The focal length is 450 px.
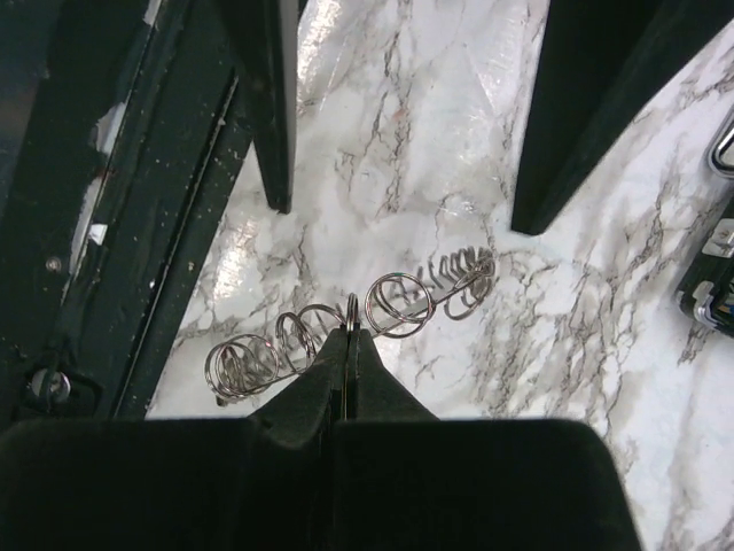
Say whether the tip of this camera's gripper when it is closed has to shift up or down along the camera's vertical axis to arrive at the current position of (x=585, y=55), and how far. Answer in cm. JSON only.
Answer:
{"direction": "up", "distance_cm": 6.5}

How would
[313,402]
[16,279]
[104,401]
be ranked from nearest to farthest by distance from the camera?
[313,402]
[16,279]
[104,401]

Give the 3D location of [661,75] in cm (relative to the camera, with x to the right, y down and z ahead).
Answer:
(5.1, -3.5, 7.8)

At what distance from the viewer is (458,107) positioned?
1.064ft

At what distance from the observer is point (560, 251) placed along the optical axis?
0.342 meters

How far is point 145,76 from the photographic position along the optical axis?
1.054 feet

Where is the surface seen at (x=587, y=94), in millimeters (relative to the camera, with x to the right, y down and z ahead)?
(43, -36, 88)

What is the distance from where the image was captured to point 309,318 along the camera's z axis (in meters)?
0.353

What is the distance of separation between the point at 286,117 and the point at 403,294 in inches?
10.48

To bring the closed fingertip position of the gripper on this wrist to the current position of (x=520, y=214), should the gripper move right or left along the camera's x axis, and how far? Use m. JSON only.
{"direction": "right", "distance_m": 0.044}

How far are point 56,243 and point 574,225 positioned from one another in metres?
0.393

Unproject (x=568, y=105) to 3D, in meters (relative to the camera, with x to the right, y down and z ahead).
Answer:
(0.042, -0.037, 0.095)

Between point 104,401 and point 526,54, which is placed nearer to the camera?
point 526,54

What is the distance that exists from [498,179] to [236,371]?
0.827 ft

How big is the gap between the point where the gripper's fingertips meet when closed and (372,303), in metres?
0.201

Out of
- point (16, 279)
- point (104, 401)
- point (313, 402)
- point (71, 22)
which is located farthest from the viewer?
point (104, 401)

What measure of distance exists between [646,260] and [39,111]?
0.465m

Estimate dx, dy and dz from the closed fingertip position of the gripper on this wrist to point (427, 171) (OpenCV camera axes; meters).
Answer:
(0.048, -0.098, 0.183)

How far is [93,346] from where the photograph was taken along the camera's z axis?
35.9 centimetres

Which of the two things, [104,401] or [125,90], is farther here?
[104,401]

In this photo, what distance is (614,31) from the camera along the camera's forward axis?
0.081 meters

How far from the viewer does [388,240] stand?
341mm

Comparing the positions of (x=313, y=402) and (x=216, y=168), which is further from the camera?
(x=216, y=168)

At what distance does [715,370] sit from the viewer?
358 mm

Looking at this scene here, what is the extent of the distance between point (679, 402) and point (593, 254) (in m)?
0.147

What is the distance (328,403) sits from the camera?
8.6 cm

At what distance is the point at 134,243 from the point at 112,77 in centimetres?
12.0
